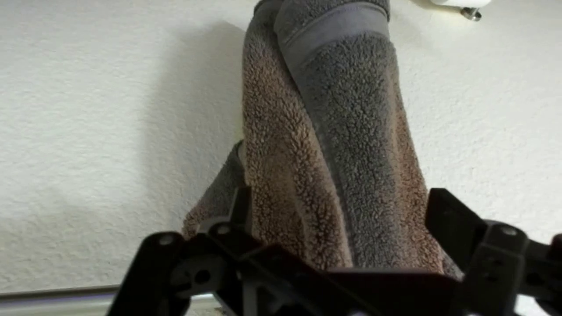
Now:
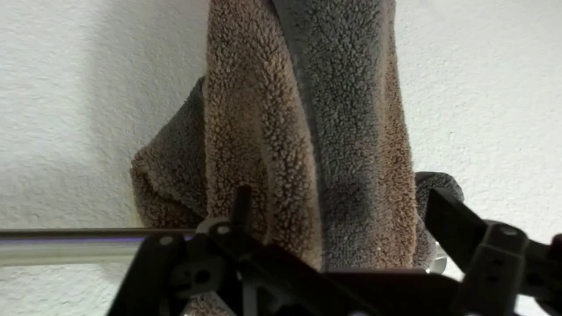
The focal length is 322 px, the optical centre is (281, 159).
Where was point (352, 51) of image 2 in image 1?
[363, 115]
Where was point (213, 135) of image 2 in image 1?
[254, 195]
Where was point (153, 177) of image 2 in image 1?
hidden
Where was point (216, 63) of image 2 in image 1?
[252, 136]
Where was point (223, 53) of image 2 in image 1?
[257, 127]
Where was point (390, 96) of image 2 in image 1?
[403, 146]
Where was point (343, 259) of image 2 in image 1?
hidden
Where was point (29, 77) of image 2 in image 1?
[96, 157]
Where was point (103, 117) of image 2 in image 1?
[156, 184]
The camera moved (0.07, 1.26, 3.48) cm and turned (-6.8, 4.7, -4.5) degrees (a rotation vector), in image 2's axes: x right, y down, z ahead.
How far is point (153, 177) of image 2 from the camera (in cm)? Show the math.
Match in image 1: hidden, so can't triangulate
Estimated depth ≈ 22.6 cm
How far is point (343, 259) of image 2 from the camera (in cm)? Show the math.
Match in image 1: hidden, so can't triangulate
Estimated depth ≈ 17.6 cm
